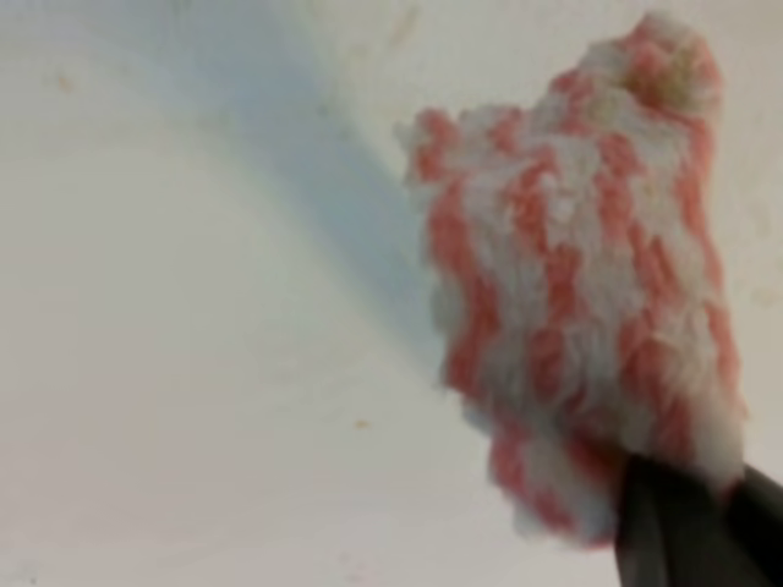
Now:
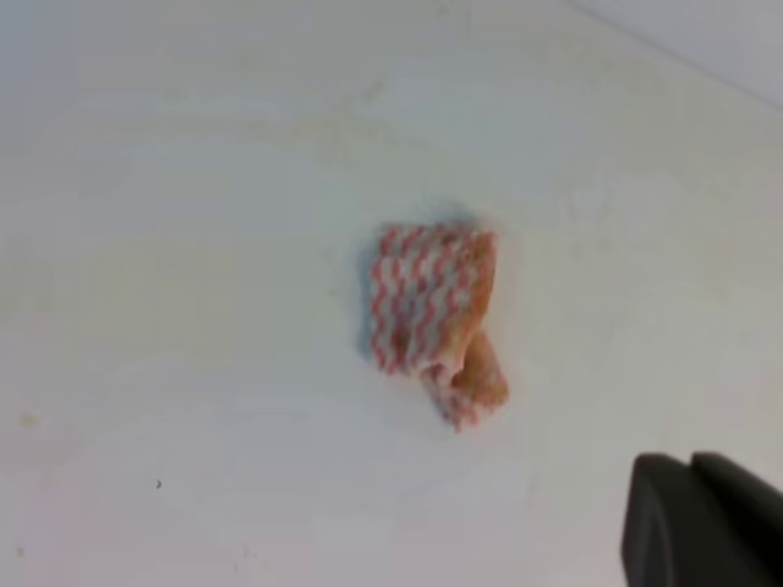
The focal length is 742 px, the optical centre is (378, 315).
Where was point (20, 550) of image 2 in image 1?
out of view
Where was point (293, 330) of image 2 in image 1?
[317, 453]
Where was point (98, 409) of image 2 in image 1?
out of view
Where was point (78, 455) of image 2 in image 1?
out of view
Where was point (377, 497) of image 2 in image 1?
out of view
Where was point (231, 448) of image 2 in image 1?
out of view
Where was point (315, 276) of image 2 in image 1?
[342, 360]
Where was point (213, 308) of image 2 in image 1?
[184, 436]
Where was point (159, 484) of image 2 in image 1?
out of view
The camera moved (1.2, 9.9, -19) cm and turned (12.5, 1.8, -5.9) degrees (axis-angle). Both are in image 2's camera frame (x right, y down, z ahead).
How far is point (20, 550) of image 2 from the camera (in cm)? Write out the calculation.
Same point in image 1: out of view, so can't triangulate
Depth ≈ 40.9 cm
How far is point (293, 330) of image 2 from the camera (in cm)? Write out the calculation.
Same point in image 1: (317, 453)
Lens distortion: small
Corrected for the turn = (317, 453) rotated by (-12.5, -1.8, 5.9) degrees = (265, 622)
Disparity in y = 622 − 330 = 292 px
Pixels from centre = 622 − 315 = 307 px
Depth = (focal length × move down − pixels from centre × move ahead) ÷ disparity = (742 × 9.9 − 307 × (-19)) ÷ 292 = (7345.8 − (-5833)) ÷ 292 = 13178.8 ÷ 292 = 45.1 cm
